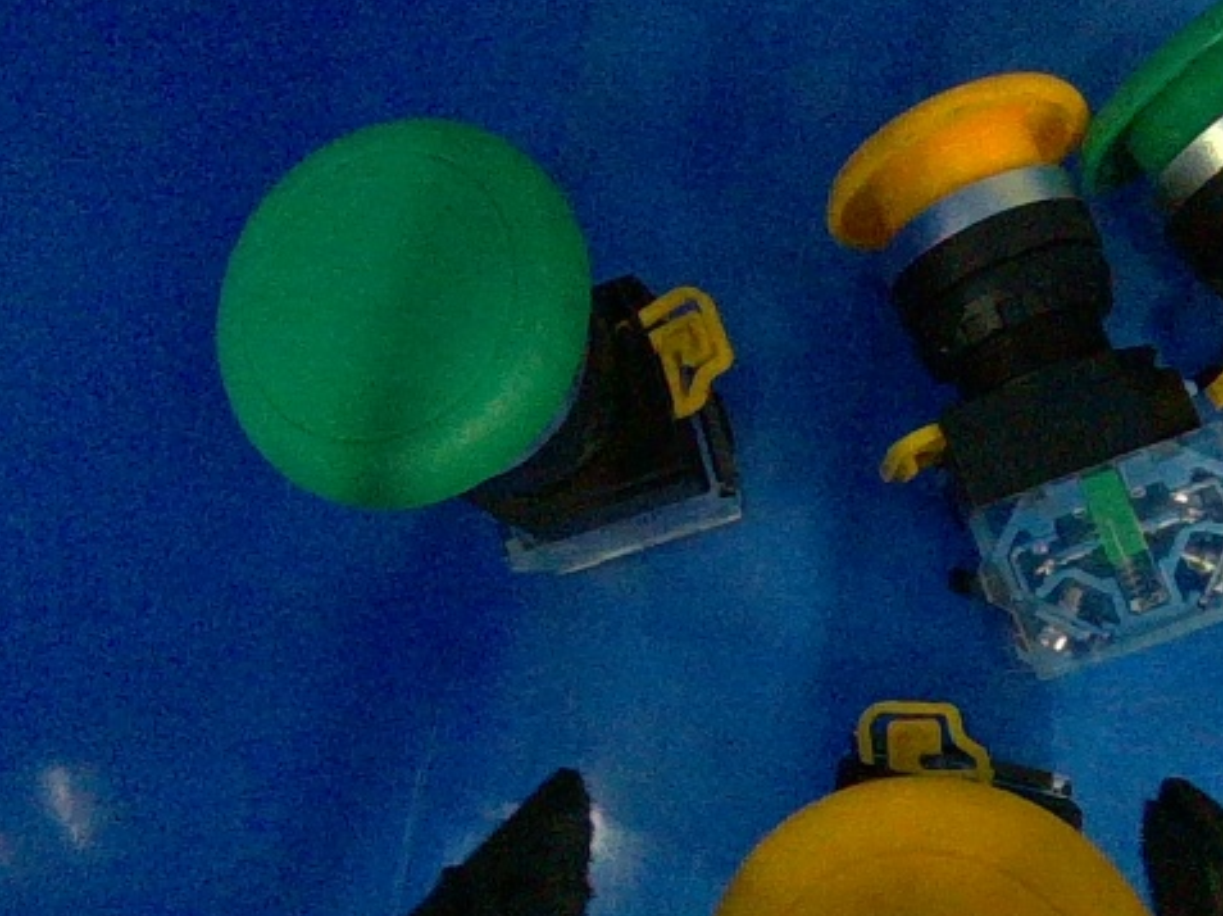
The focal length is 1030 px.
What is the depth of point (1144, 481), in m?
0.13
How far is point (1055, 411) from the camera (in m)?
0.13
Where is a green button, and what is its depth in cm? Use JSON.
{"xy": [401, 319], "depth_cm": 9.5}
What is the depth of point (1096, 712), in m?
0.15
